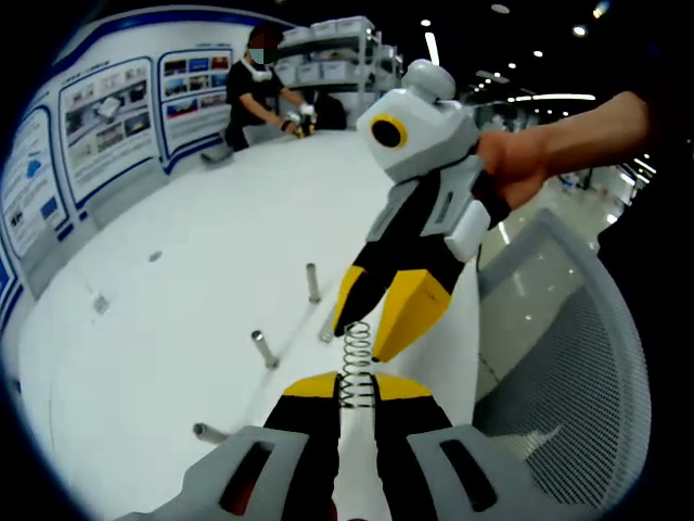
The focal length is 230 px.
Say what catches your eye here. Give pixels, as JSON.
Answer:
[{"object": "spring", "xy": [357, 352]}]

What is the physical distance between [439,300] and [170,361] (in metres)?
0.304

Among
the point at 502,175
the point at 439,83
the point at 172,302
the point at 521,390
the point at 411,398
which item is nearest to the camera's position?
the point at 411,398

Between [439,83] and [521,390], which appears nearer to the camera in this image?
[439,83]

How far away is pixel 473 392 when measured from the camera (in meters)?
0.196

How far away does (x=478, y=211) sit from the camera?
0.369 ft

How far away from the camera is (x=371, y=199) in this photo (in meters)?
0.544

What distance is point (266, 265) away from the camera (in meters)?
0.348

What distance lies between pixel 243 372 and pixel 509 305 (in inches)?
14.04

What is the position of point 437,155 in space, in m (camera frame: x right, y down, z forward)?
(0.057, -0.073, 0.132)

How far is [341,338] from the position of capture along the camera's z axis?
254 mm

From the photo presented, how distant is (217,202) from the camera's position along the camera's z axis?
54.5 cm

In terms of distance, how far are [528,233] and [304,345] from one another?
34.2 centimetres

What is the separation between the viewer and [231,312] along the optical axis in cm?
27.5

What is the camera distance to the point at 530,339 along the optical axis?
0.216 m

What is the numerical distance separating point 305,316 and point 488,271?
0.288 metres

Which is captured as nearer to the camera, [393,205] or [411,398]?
[411,398]

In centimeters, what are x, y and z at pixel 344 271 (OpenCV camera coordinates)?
(-0.9, 0.9, 34.0)
